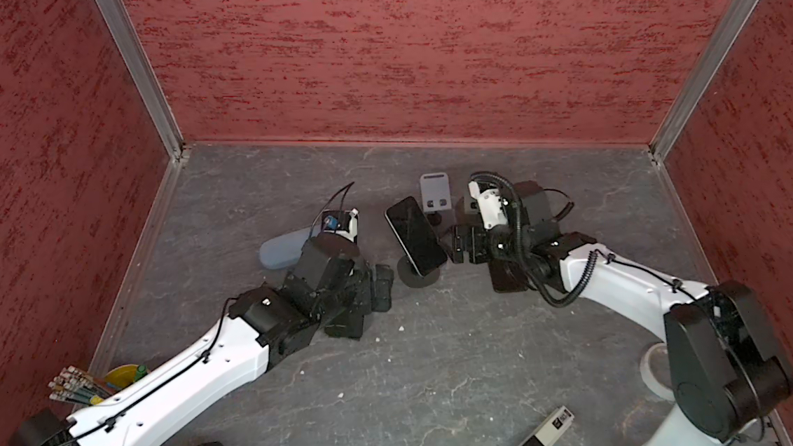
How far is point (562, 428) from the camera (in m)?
0.80
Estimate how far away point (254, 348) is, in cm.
52.8
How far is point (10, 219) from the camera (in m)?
0.74
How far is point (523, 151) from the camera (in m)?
1.23
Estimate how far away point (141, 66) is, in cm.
106.5
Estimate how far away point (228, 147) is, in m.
1.23
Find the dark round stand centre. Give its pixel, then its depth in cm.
(410, 275), 98.0 cm
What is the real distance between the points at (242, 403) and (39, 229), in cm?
42.6
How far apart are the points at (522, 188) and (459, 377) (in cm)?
36.3
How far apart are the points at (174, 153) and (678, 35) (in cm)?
117.3
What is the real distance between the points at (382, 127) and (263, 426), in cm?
69.7
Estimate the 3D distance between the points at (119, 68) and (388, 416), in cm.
85.5
